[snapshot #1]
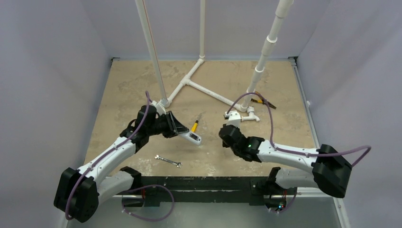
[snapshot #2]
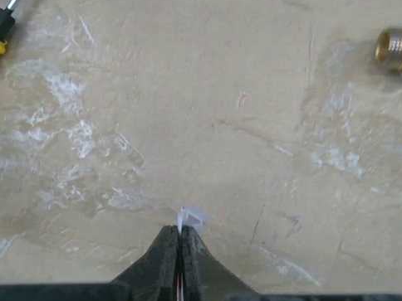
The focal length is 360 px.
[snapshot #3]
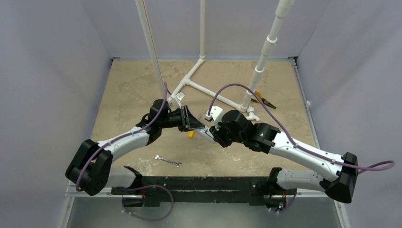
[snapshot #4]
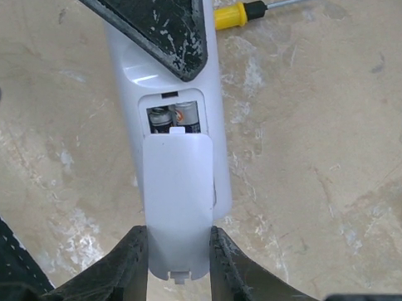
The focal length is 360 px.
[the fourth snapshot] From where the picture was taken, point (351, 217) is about 31.2 cm away.
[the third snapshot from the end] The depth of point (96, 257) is 19.9 cm.
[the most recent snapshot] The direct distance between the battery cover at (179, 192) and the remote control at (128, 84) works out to 4.8 cm.
